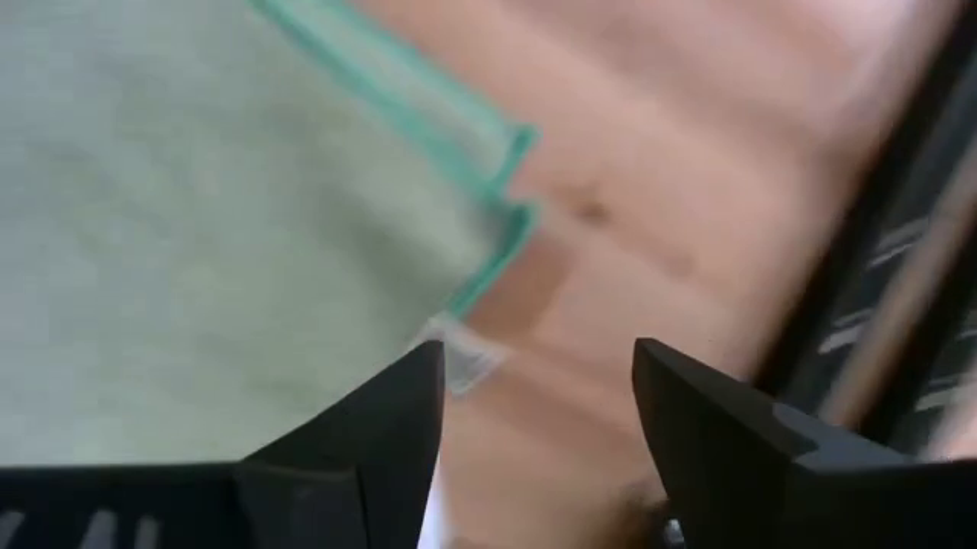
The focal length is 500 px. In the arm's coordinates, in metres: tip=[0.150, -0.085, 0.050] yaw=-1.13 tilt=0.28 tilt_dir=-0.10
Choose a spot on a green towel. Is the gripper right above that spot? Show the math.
Green towel: pixel (255, 212)
Where the gripper would land: (499, 306)
Gap right in the image ≈ -0.079 m
Gap up in the image ≈ 0.033 m
Image right, in the arm's axes = (cos(yaw), sin(yaw)) = (cos(-1.13), sin(-1.13)) = (0.427, -0.904)
Image up, in the arm's axes = (-sin(yaw), cos(yaw)) = (0.904, 0.427)
Move = gap right × image right + gap up × image up = -0.079 × (0.427, -0.904) + 0.033 × (0.904, 0.427) = (-0.004, 0.086) m
New position = tip + move = (0.150, -0.085) + (-0.004, 0.086) = (0.146, 0.001) m
Distance to move = √((-0.004)² + 0.086²) = 0.086 m
Lined up (within 0.02 m)? 0.086 ≥ 0.02, so no
